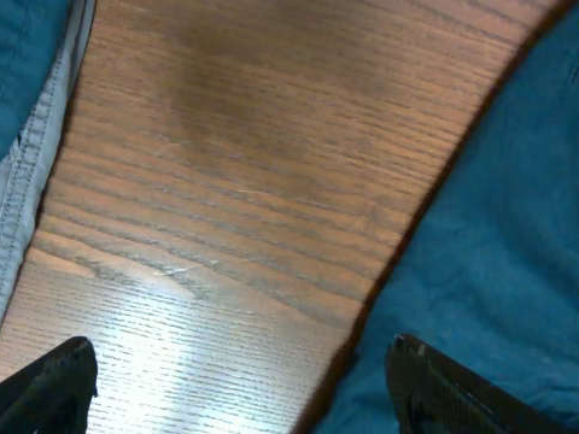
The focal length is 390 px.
the navy cloth @ [506, 287] L/R of the gripper - right
gripper advance needed to reach the navy cloth @ [506, 287] - 13.3 cm
